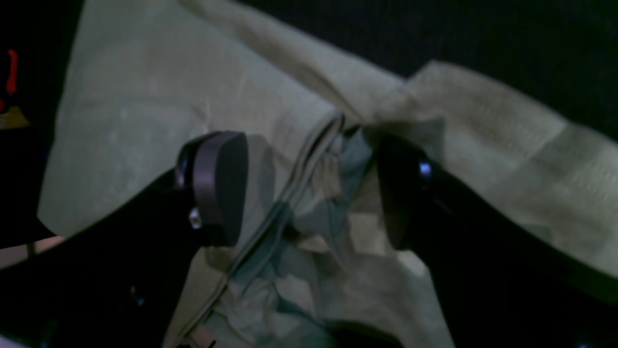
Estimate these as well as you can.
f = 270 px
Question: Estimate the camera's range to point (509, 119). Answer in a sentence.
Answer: Looking through the camera, point (509, 119) is about 9.5 centimeters away.

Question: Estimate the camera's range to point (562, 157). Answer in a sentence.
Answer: Looking through the camera, point (562, 157) is about 9.0 centimeters away.

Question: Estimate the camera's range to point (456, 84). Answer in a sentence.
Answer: Looking through the camera, point (456, 84) is about 10.1 centimeters away.

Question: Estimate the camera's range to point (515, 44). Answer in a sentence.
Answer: Looking through the camera, point (515, 44) is about 9.2 centimeters away.

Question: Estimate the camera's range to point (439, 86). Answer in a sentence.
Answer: Looking through the camera, point (439, 86) is about 10.2 centimeters away.

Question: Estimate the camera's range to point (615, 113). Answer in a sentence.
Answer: Looking through the camera, point (615, 113) is about 8.3 centimeters away.

